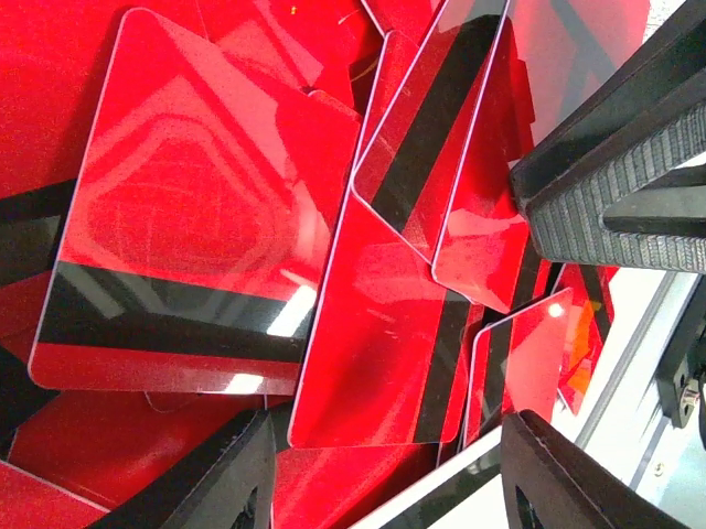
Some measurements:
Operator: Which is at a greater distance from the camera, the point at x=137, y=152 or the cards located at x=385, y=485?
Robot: The cards located at x=385, y=485 is farther.
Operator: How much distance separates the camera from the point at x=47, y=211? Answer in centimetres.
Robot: Looks like 6.7 centimetres.
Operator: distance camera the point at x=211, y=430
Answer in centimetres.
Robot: Estimated at 9.0 centimetres.
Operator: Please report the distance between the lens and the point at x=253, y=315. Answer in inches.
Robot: The camera is 3.3 inches from the point at x=253, y=315.
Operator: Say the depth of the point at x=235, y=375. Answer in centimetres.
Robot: That's 8.4 centimetres.
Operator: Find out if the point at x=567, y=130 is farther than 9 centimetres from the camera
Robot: yep
